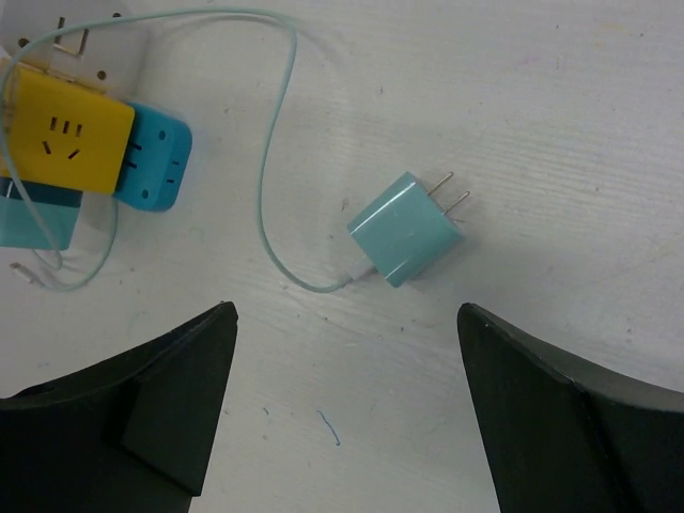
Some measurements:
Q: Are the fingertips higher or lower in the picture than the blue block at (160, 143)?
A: In the picture, the fingertips appear lower than the blue block at (160, 143).
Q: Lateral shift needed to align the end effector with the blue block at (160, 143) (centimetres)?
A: Estimate: 11.8 cm left.
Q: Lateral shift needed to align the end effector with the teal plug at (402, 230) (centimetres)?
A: Estimate: 2.6 cm right.
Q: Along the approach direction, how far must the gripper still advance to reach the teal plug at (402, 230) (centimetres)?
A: Something like 6.0 cm.
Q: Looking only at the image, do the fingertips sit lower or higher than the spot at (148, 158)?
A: The fingertips are lower in the image.
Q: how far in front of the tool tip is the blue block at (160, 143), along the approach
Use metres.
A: 0.144 m more.
